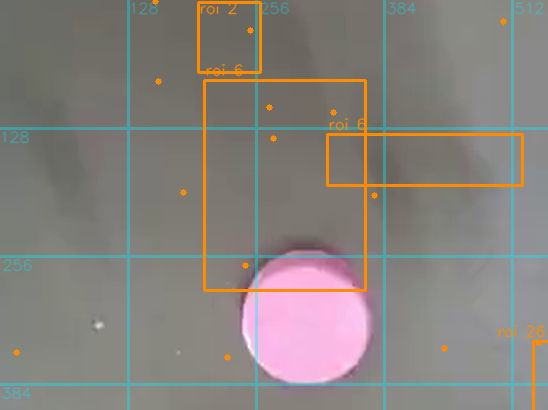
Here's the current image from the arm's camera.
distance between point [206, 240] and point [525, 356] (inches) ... 4
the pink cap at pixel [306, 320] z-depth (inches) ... 9
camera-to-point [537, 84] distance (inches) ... 8
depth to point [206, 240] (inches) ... 9
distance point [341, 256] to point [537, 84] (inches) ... 3
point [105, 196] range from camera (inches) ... 9
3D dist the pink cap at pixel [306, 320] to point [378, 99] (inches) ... 3
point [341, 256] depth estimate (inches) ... 9
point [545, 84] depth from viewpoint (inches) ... 8
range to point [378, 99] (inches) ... 9
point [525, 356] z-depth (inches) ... 9
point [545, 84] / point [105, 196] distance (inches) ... 5
